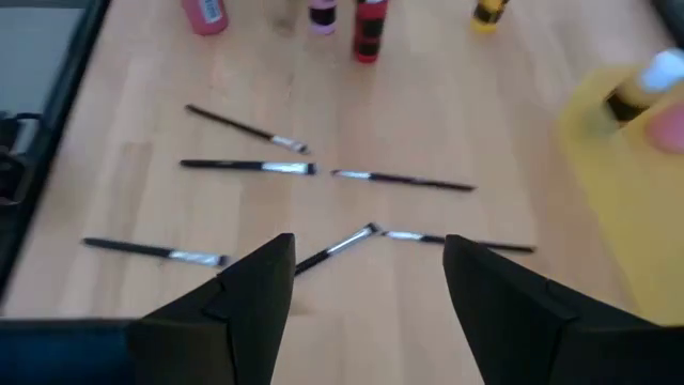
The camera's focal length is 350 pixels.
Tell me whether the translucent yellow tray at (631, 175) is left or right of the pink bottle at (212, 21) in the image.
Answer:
Right
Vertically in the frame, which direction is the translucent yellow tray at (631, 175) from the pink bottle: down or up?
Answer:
Down
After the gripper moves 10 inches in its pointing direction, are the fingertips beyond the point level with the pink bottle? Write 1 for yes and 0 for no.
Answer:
0
